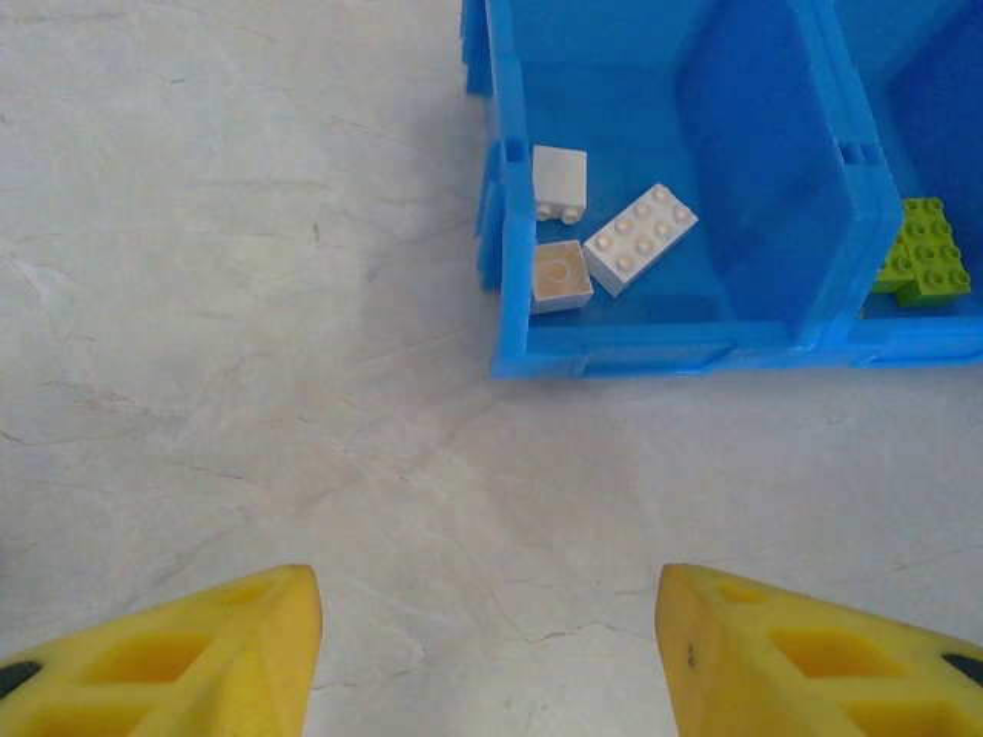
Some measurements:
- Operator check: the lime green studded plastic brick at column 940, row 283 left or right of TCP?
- right
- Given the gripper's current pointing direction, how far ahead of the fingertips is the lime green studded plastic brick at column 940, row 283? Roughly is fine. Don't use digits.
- two hundred fifty-eight millimetres
